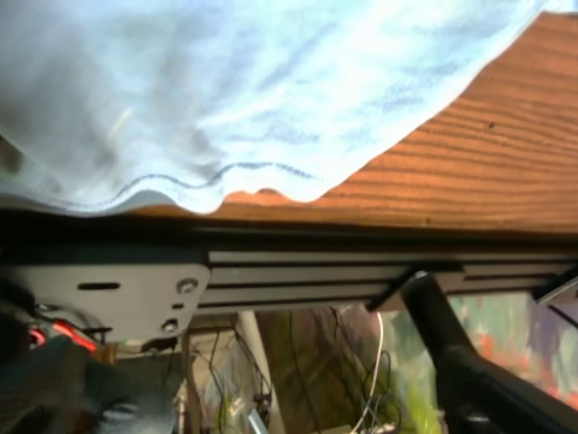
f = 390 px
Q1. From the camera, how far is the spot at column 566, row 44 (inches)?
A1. about 6.2 in

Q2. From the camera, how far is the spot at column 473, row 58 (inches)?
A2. about 5.7 in

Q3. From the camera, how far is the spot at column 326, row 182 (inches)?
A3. about 6.9 in

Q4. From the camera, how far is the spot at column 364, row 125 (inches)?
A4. about 6.1 in

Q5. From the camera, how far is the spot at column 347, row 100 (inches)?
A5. about 5.7 in

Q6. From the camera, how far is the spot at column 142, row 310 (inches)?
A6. about 7.0 in

